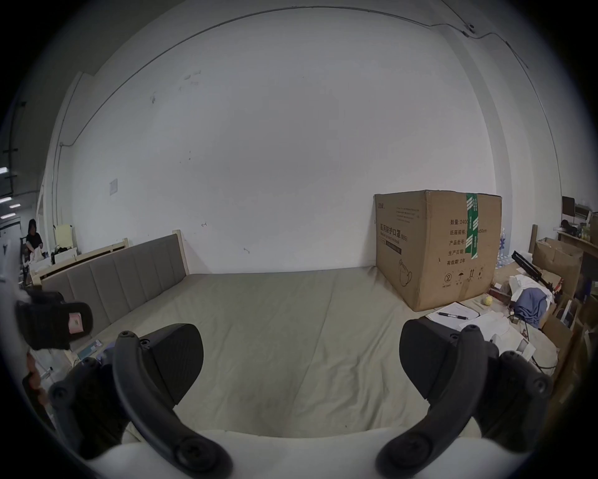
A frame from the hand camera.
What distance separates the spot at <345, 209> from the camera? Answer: The camera is 1.14 meters from the spot at <345, 209>.
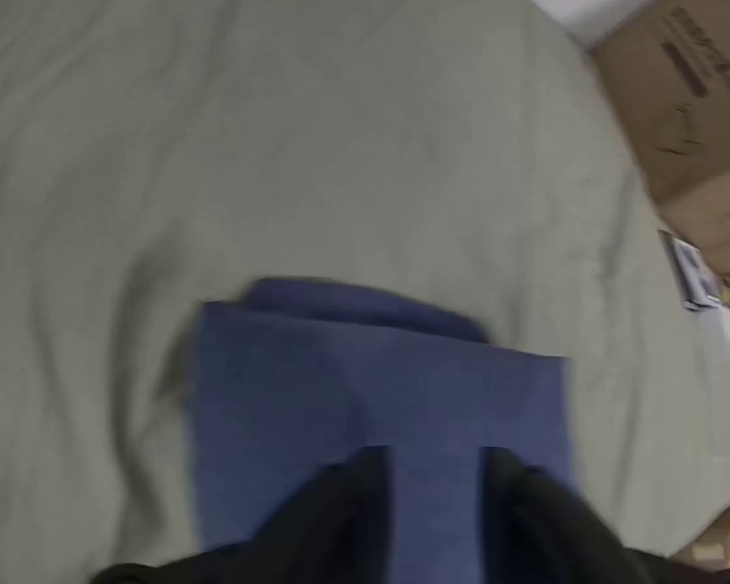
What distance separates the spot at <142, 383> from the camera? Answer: The camera is 0.16 meters from the spot at <142, 383>.
